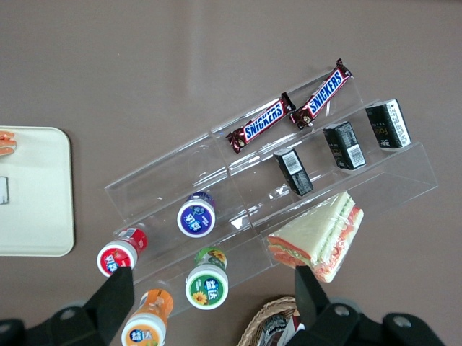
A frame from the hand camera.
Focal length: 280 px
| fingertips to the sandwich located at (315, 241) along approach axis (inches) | 7.3 |
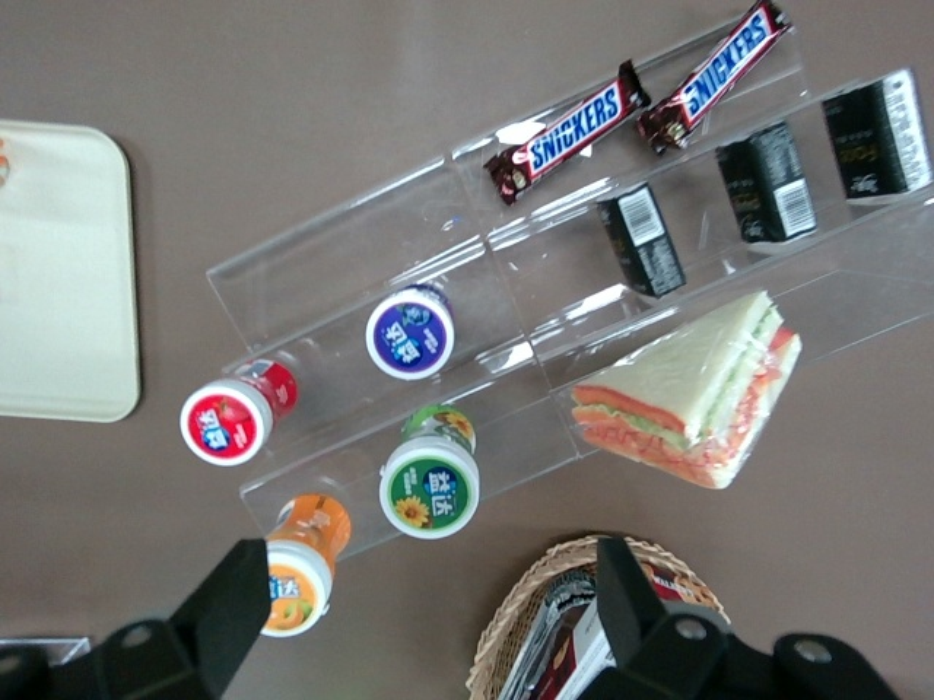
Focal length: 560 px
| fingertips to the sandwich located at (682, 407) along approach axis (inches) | 5.1 |
